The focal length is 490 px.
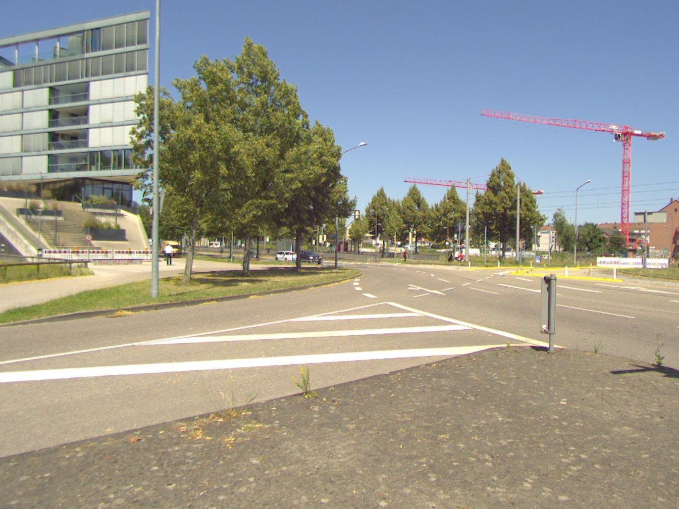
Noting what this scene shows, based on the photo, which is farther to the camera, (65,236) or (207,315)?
(65,236)

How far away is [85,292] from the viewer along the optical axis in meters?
14.2

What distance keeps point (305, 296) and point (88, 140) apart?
58.9m

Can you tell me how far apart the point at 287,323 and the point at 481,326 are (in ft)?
11.9

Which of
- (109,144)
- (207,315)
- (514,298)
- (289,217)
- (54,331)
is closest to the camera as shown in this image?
(54,331)

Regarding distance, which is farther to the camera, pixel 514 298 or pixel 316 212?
pixel 316 212

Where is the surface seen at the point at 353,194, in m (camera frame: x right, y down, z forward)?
(1.01, -4.14, 34.87)

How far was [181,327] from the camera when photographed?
8.92 m

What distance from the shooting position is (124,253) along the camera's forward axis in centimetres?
4096

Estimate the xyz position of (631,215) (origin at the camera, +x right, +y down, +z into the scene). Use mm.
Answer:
(21217, -2718, 35458)

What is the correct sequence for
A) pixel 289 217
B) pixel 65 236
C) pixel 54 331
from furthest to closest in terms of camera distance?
pixel 65 236, pixel 289 217, pixel 54 331

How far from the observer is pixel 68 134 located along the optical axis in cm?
6707

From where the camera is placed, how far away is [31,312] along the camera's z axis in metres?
10.3

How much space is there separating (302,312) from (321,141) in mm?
19364

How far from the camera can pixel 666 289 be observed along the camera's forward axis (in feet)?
53.7

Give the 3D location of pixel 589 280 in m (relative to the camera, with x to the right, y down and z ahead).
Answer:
(10.36, 1.03, 20.31)

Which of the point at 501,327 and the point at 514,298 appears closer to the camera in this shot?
the point at 501,327

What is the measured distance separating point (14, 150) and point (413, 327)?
249ft

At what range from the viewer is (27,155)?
65864 millimetres

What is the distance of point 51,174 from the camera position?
6603 cm

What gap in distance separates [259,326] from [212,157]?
10.1 meters

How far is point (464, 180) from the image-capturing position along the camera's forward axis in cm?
5070

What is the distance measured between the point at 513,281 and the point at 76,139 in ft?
219
